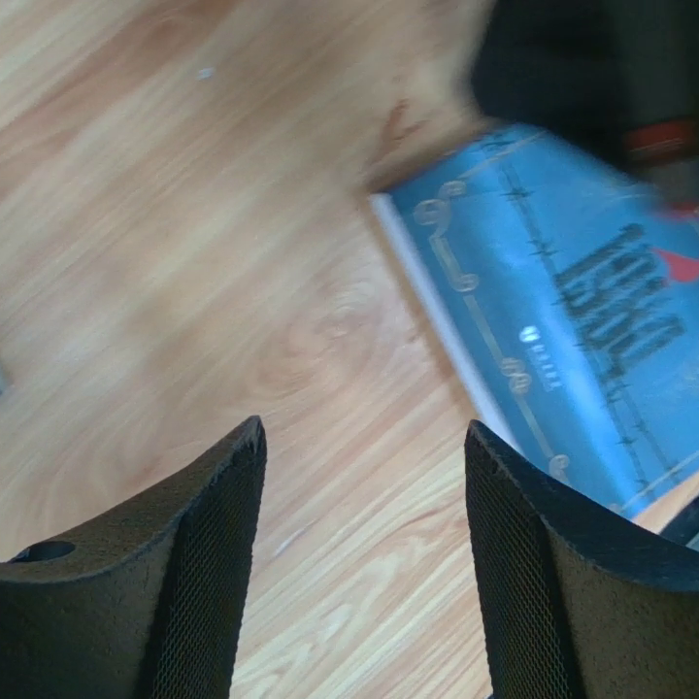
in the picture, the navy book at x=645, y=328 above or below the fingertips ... above
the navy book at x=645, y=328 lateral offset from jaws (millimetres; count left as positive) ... -98
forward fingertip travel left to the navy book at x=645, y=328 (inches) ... 2.7
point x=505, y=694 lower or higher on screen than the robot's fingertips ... lower
